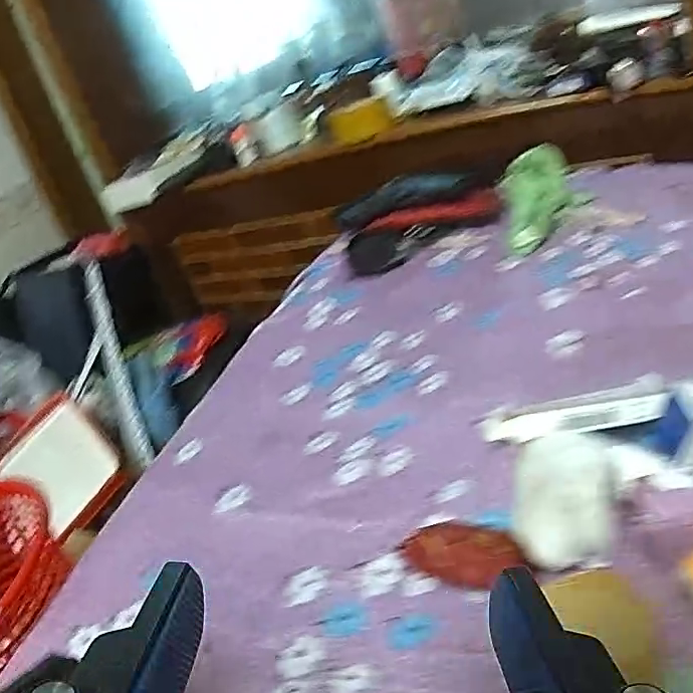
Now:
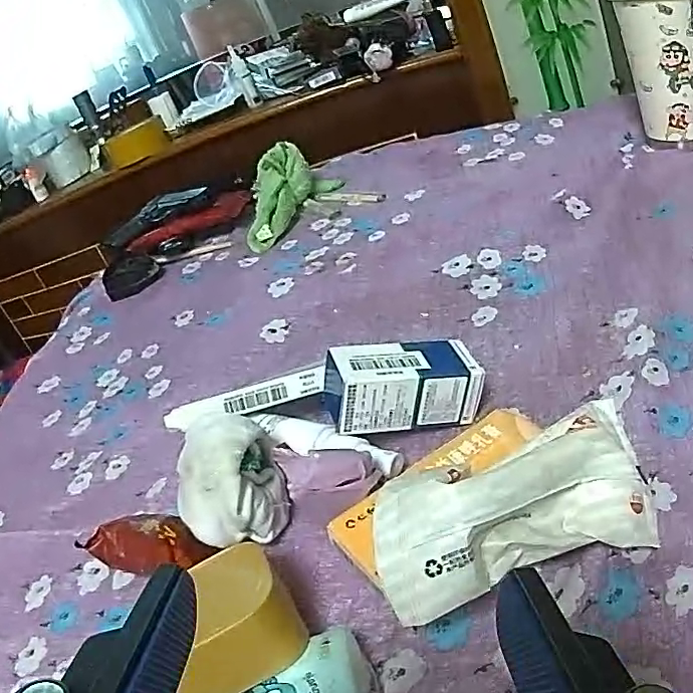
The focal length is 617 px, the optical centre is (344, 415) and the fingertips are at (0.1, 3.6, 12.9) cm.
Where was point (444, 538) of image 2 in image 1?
out of view
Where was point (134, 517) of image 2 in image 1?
[460, 525]
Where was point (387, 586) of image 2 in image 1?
out of view
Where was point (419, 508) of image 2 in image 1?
out of view
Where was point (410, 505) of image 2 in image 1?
out of view
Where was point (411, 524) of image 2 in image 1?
out of view
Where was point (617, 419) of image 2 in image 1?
out of view
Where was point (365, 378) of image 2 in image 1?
out of view
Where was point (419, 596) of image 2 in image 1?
out of view
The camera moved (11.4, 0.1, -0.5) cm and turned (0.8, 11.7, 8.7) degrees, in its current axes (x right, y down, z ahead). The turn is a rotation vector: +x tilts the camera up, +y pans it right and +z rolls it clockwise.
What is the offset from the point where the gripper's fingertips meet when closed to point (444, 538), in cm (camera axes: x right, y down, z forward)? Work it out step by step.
Match in image 1: out of view, so can't triangulate
Estimated depth ≈ 20.7 cm
Right of the camera = (x − centre x) × depth / focal length = (444 − 344) × 20.7 / 617 = 3.4 cm
Down from the camera = (y − centre y) × depth / focal length = (538 − 415) × 20.7 / 617 = 4.1 cm
Offset = (right, down, depth) − fingertips = (3.4, 4.1, 20.7) − (0.1, 3.6, 12.9) = (3.3, 0.5, 7.8) cm
Between the fingers? no
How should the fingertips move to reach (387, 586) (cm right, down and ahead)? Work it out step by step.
Match in image 1: out of view, so can't triangulate
Estimated depth ≈ 21.5 cm
Right of the camera = (x − centre x) × depth / focal length = (387 − 344) × 21.5 / 617 = 1.5 cm
Down from the camera = (y − centre y) × depth / focal length = (586 − 415) × 21.5 / 617 = 6.0 cm
Offset = (right, down, depth) − fingertips = (1.5, 6.0, 21.5) − (0.1, 3.6, 12.9) = (1.4, 2.4, 8.6) cm
Between the fingers? no
